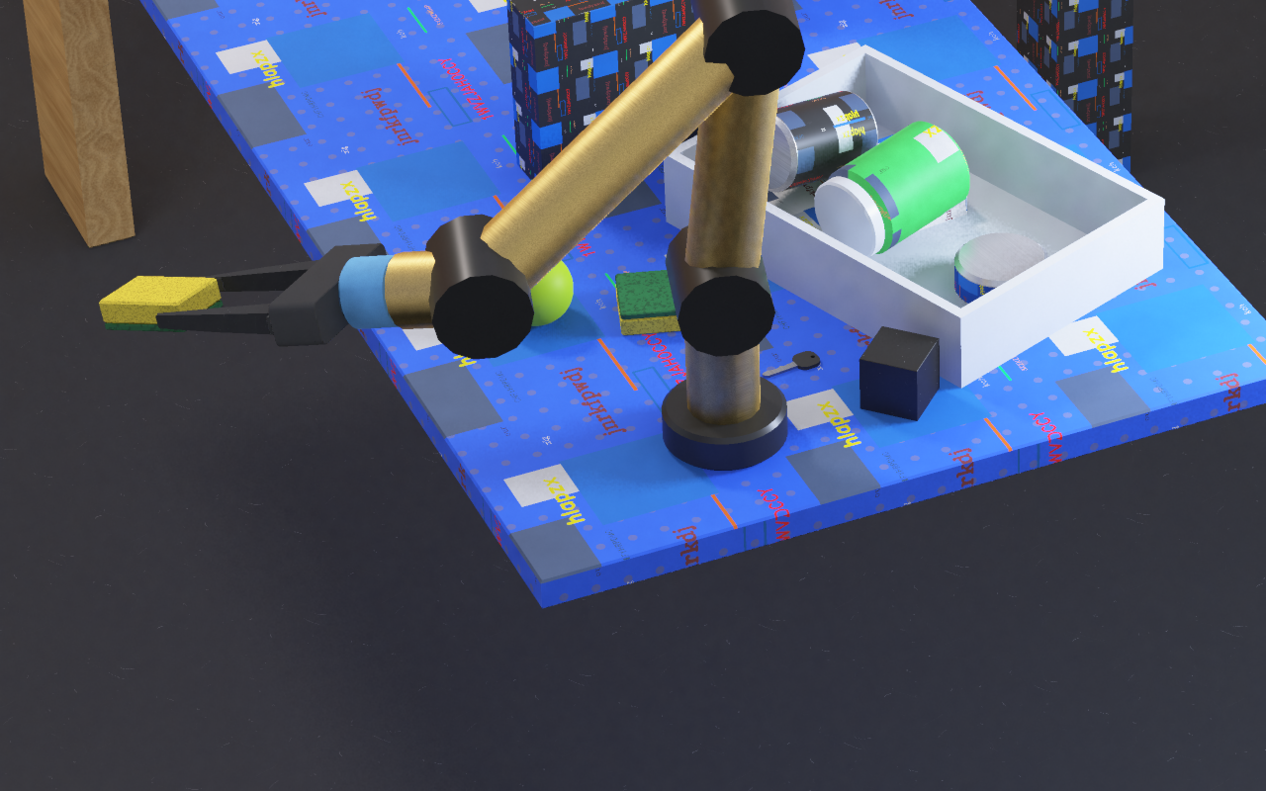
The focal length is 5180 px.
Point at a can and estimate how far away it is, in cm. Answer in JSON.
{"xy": [819, 138], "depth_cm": 470.5}
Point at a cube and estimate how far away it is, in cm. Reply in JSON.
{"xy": [899, 373], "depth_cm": 448.6}
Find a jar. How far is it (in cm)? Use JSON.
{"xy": [893, 189], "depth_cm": 463.8}
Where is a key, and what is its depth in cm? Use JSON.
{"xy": [798, 362], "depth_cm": 458.2}
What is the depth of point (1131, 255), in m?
4.643
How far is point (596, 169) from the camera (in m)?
4.215
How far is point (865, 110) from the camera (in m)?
4.748
